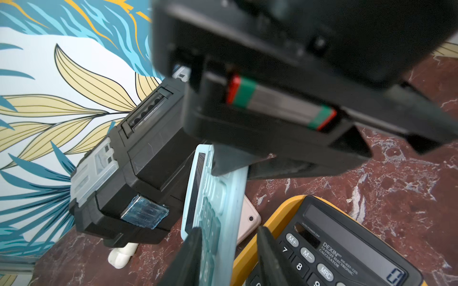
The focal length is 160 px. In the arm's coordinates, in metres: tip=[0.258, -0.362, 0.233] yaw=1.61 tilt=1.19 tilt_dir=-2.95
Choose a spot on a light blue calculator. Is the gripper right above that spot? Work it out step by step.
Light blue calculator: at (223, 212)
Going straight down, the gripper lands at: (228, 233)
Gap right in the image ≈ -0.001 m
Gap up in the image ≈ 0.009 m
Image right, in the arm's axes = (cos(yaw), sin(yaw)) = (cos(1.61), sin(1.61)) = (-0.039, 0.999)
Image up, in the arm's axes = (-sin(yaw), cos(yaw)) = (-0.999, -0.039)
Move = gap right * image right + gap up * image up = -0.001 * (-0.039, 0.999) + 0.009 * (-0.999, -0.039) = (-0.009, -0.001) m
New position = tip + move = (0.258, -0.362) + (-0.009, -0.001) = (0.249, -0.363) m
Length of the move = sqrt((-0.009)^2 + (-0.001)^2) = 0.009 m
Lined up (within 0.02 m)? 0.009 < 0.02, so yes
